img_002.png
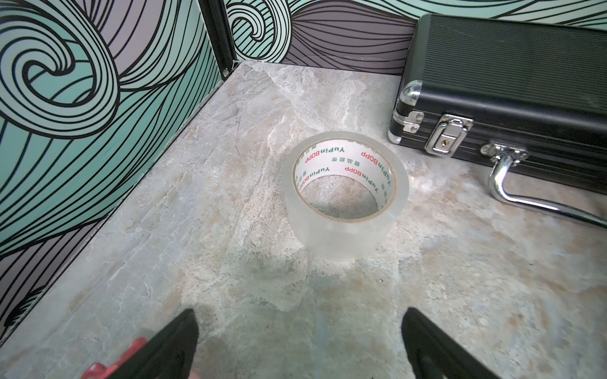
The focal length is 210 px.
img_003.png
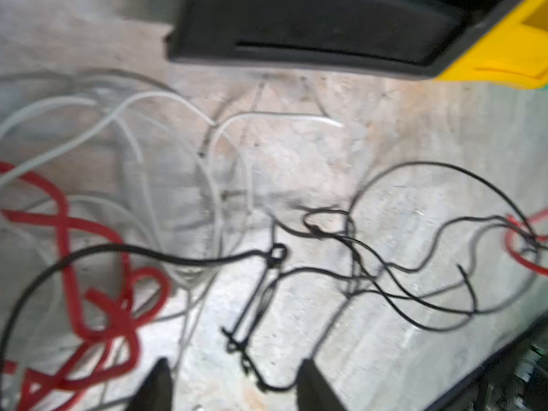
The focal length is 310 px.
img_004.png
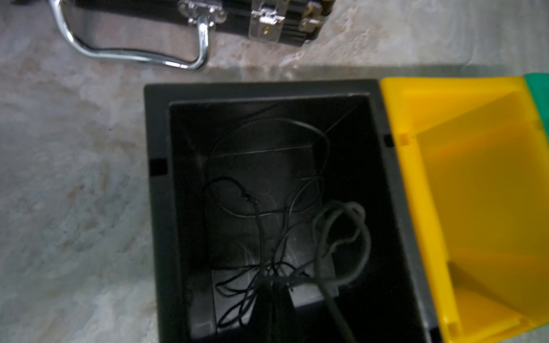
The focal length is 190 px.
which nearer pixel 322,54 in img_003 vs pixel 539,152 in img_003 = pixel 322,54 in img_003
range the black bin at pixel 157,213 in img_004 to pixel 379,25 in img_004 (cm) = 28.7
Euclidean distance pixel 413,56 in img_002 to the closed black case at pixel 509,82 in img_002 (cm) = 9.0
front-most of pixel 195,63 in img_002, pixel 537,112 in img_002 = pixel 537,112 in img_002
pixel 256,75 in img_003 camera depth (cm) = 12.3
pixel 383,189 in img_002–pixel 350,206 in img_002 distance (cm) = 3.5
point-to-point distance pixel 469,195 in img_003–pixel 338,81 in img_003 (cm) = 16.9
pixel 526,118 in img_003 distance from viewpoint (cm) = 29.7
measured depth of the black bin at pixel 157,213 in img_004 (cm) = 7.4
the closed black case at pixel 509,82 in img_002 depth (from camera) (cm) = 19.5
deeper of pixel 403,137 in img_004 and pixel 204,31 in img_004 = pixel 204,31 in img_004
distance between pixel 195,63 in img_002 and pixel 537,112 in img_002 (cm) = 44.1
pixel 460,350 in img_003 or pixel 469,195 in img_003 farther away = pixel 460,350 in img_003
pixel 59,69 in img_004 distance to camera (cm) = 14.9
